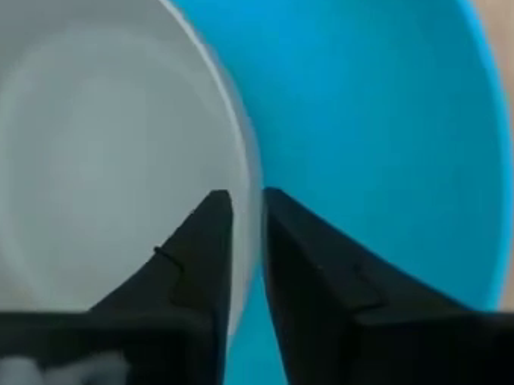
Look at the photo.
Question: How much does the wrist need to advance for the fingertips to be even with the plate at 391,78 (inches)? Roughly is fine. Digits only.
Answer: 2

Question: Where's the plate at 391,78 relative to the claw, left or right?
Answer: right

